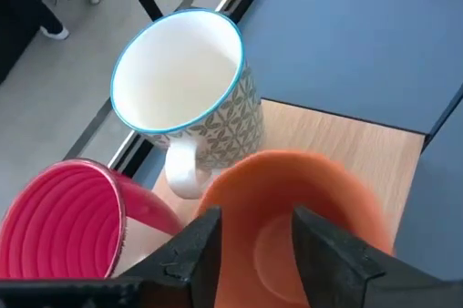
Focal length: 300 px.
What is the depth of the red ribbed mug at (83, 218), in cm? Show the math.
Actual size ~ 9.6 cm
Edge pixels: (3, 219), (176, 217)
Apparent size = sqrt((176 - 3)**2 + (219 - 217)**2) = 173 px
Distance = focal length * actual size / apparent size = 300 * 9.6 / 173 = 16.6 cm
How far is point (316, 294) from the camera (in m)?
0.082
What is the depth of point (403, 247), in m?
0.228
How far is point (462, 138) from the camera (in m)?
0.240
